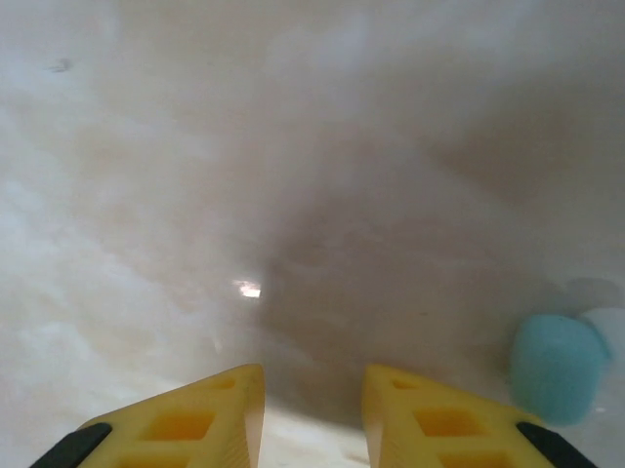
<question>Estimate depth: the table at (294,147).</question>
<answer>Roughly 8.3 cm from the viewpoint.</answer>
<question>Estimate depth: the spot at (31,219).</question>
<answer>Roughly 10.8 cm from the viewpoint.</answer>
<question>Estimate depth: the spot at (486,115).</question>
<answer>Roughly 7.2 cm from the viewpoint.</answer>
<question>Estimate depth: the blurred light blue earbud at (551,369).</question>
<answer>Roughly 7.4 cm from the viewpoint.</answer>
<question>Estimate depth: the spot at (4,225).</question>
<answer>Roughly 11.1 cm from the viewpoint.</answer>
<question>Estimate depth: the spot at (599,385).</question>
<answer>Roughly 7.9 cm from the viewpoint.</answer>
